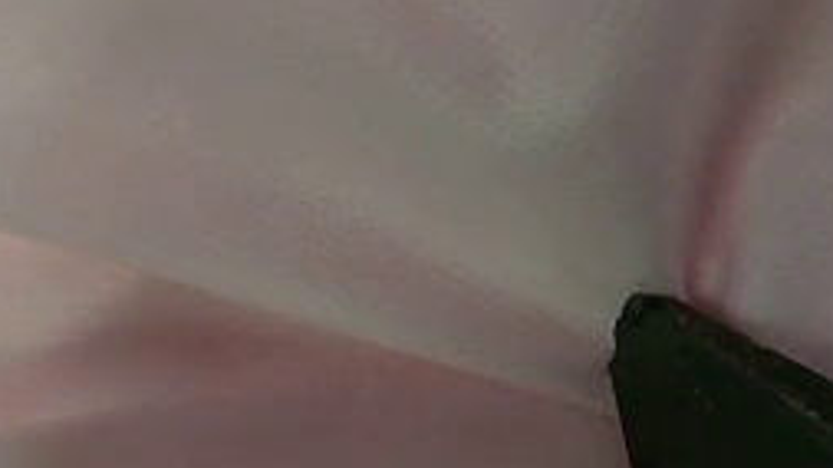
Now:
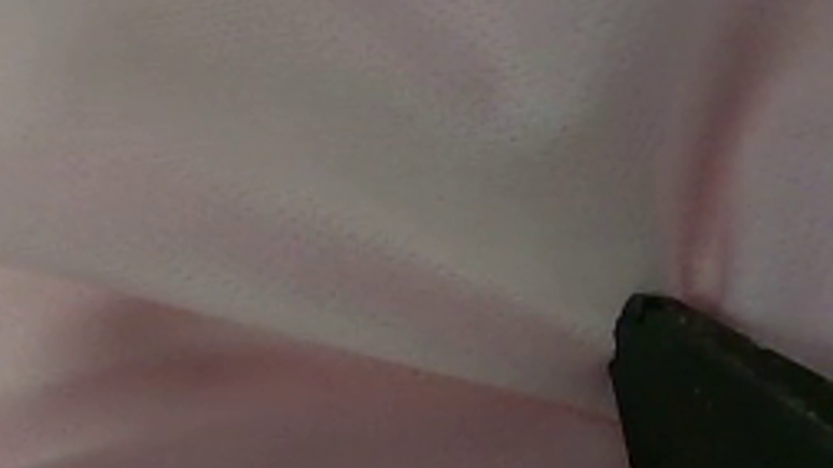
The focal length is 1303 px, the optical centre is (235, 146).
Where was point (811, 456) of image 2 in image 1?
on the gripper
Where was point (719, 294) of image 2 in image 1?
moved
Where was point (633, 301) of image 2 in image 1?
on the gripper
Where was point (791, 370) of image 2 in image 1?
on the gripper
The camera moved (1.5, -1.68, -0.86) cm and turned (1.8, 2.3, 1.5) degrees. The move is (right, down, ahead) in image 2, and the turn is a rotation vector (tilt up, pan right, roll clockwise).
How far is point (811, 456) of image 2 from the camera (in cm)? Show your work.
Match in image 1: it moves with the camera, so can't triangulate
Depth by eye ≈ 9.7 cm
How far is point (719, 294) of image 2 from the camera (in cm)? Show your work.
Match in image 1: it moved, so can't triangulate
Depth by eye ≈ 14.6 cm
